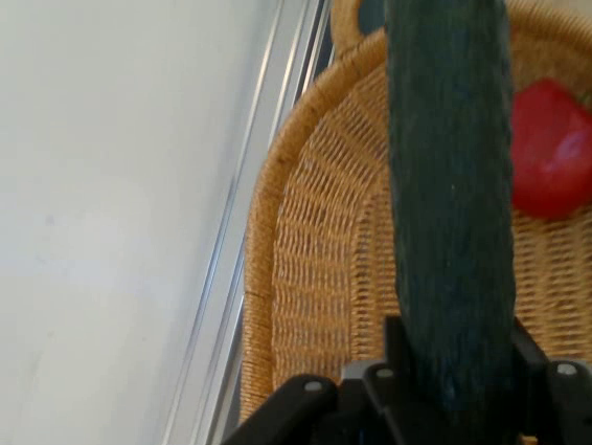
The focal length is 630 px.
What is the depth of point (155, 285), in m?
0.57
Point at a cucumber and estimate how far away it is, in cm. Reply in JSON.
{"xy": [450, 70], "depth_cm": 13.8}
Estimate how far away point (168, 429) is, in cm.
56.6
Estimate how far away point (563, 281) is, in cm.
39.1
